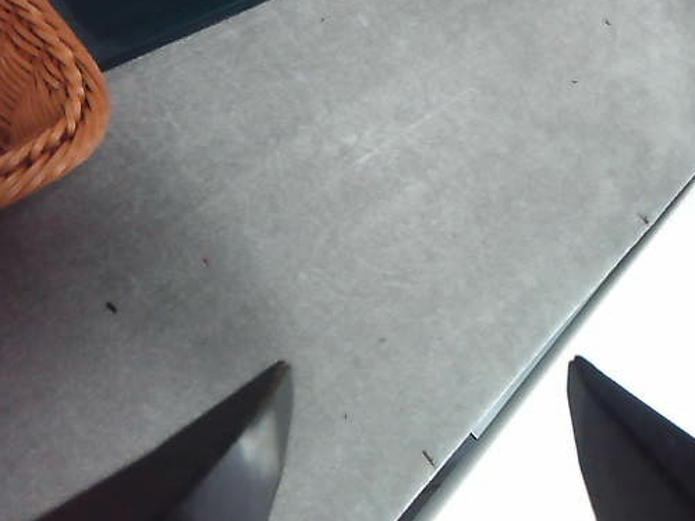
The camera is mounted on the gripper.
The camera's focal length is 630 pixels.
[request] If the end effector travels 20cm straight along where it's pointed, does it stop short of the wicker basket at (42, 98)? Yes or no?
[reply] no
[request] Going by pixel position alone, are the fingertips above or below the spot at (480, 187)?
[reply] below
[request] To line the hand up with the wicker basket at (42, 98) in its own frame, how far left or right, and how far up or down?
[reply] left: 149mm, then up: 32mm
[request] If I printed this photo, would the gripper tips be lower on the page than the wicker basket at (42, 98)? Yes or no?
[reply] yes
